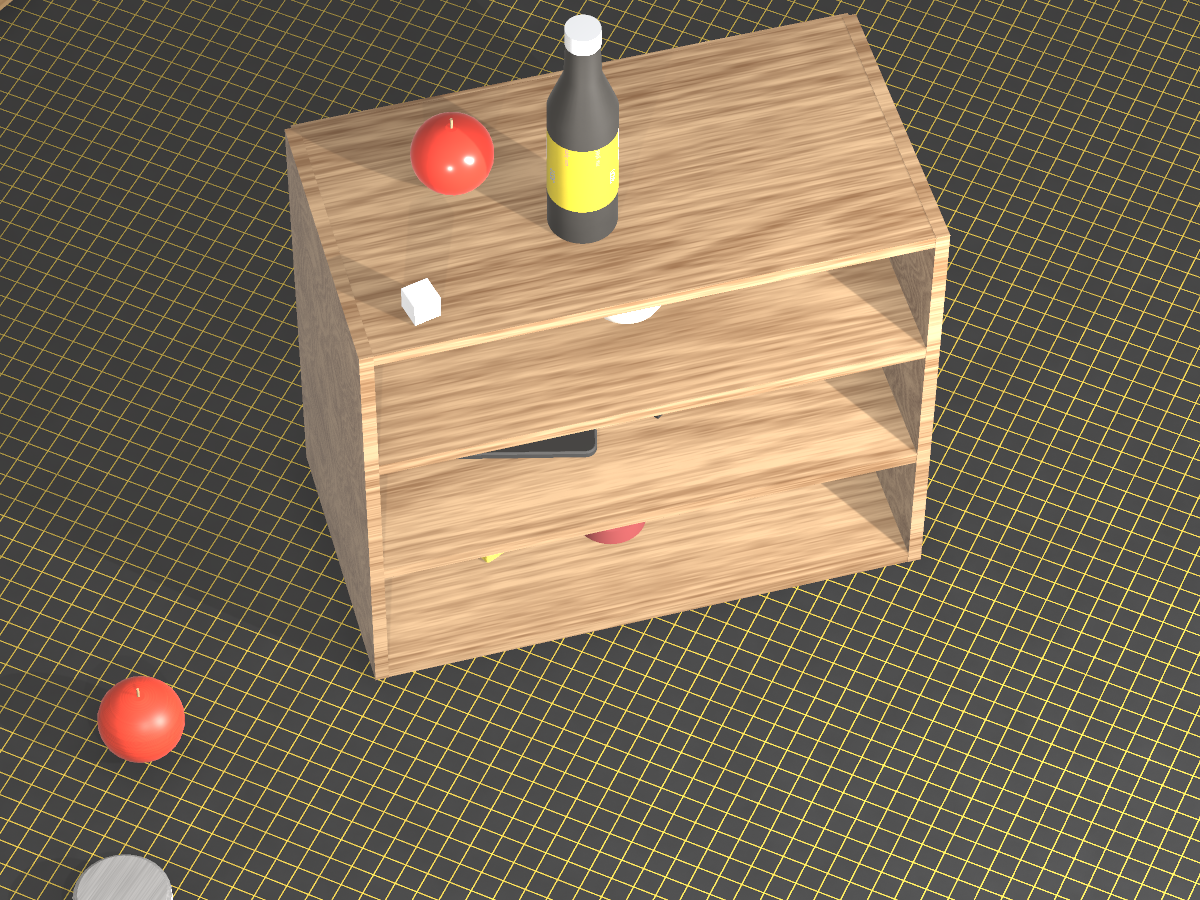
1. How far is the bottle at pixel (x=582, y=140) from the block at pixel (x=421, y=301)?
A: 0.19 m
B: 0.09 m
A
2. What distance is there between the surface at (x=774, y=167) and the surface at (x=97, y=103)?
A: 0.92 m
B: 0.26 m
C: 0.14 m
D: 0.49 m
A
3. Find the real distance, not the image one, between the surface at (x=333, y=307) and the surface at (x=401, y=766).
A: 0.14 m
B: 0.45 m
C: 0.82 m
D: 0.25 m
B
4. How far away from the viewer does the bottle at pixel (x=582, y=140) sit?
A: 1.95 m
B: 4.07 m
B
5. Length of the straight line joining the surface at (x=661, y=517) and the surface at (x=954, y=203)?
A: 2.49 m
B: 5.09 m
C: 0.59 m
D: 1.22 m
C
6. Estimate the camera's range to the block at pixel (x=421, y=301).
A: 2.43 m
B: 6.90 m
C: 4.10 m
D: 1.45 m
C
